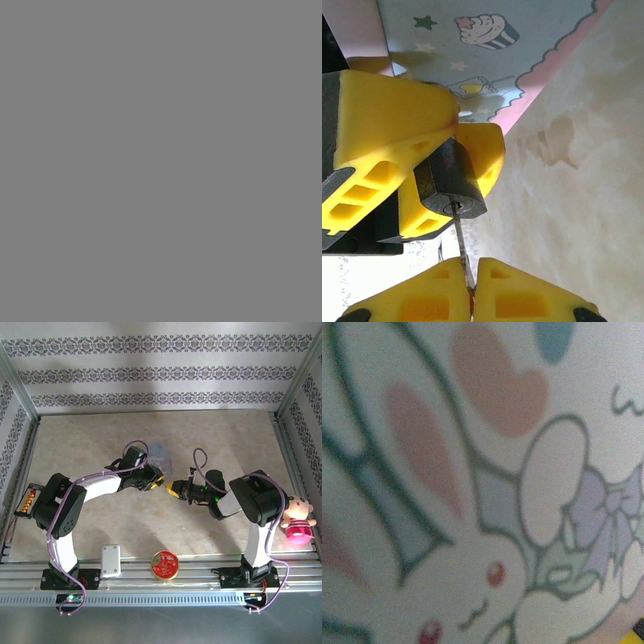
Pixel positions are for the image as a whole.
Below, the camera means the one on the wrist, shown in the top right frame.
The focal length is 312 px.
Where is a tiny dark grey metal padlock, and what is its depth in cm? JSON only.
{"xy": [448, 182], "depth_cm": 10.1}
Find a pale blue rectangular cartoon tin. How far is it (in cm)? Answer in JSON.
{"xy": [529, 13], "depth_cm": 8.1}
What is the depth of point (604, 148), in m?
0.130
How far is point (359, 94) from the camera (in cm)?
9.7
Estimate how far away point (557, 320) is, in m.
0.060
